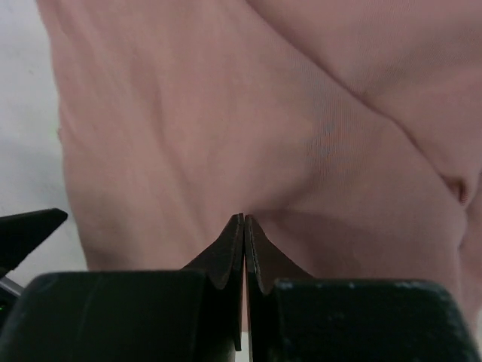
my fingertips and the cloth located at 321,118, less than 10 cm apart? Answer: yes
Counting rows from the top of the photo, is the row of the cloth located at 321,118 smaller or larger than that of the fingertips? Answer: smaller
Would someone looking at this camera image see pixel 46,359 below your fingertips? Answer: yes
